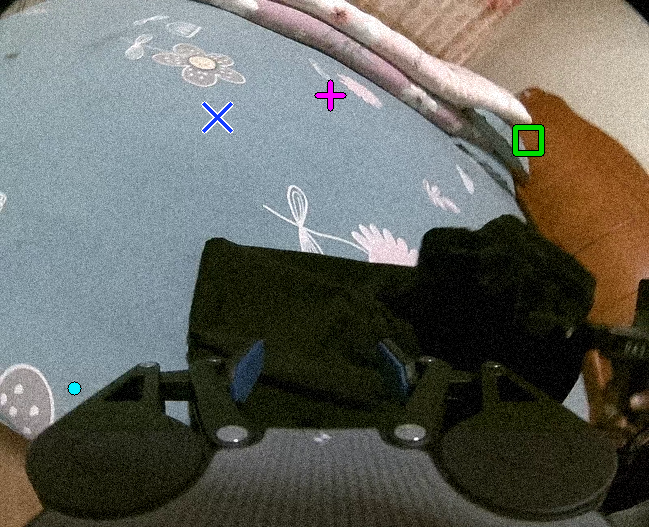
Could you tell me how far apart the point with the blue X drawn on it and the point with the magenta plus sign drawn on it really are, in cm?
Approximately 34.5 centimetres.
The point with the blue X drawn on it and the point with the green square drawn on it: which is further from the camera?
The point with the green square drawn on it.
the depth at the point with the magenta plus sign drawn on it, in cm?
Approximately 59.1 centimetres.
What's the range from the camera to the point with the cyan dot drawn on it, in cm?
Approximately 14.1 centimetres.
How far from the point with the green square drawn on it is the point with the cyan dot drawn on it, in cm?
Approximately 178.4 centimetres.
